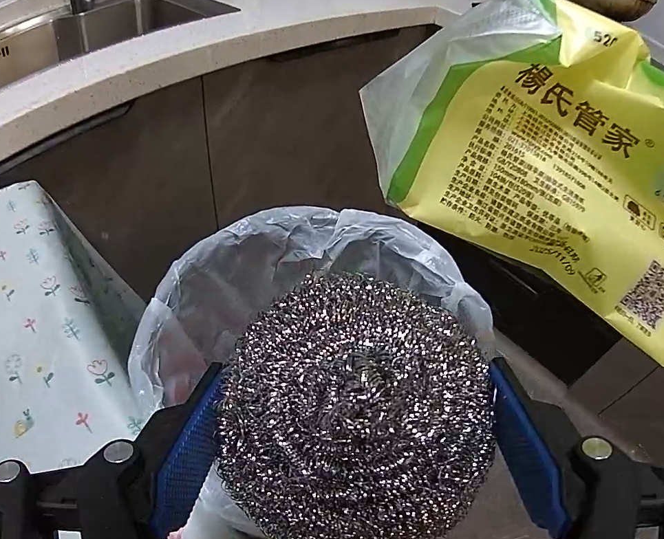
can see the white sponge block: NO.
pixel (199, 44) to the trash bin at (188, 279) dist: 33 cm.
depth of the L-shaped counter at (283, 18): 55 cm.
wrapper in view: YES.
